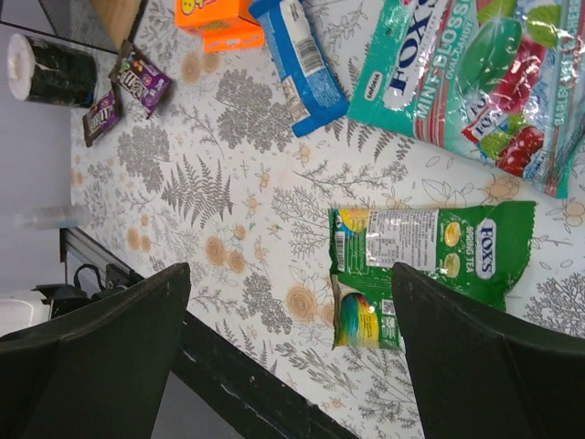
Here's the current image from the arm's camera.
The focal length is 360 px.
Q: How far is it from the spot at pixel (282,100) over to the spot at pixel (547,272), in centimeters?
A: about 28.0 cm
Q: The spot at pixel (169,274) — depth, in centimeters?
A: about 12.5 cm
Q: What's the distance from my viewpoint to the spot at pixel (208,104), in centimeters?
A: about 44.7 cm
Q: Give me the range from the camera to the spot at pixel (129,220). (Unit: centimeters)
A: about 60.9 cm
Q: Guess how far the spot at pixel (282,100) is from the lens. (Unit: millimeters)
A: about 375 mm
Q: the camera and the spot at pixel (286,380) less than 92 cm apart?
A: yes
